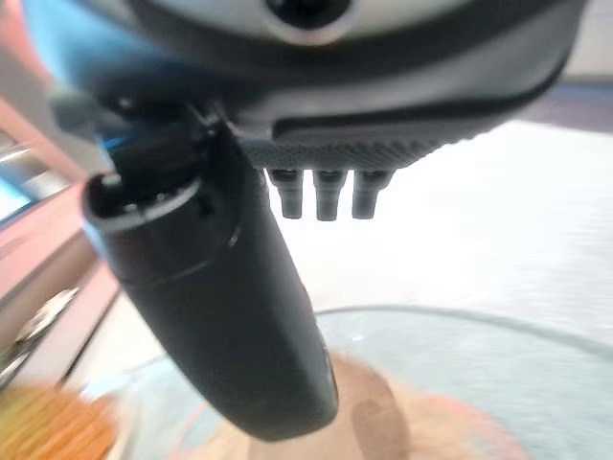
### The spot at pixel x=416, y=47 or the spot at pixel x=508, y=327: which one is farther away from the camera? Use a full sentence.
Between the spot at pixel x=416, y=47 and the spot at pixel x=508, y=327, the one lying at greater depth is the spot at pixel x=508, y=327.

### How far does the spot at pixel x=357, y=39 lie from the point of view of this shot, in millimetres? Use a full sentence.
The spot at pixel x=357, y=39 is at a depth of 42 mm.

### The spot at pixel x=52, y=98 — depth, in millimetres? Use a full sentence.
From where the picture was taken, the spot at pixel x=52, y=98 is about 50 mm away.

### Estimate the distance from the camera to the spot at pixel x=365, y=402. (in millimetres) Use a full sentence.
The spot at pixel x=365, y=402 is at a depth of 176 mm.

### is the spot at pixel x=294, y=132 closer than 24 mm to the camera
No

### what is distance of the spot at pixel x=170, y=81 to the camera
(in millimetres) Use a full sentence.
Looking through the camera, the spot at pixel x=170, y=81 is about 47 mm away.

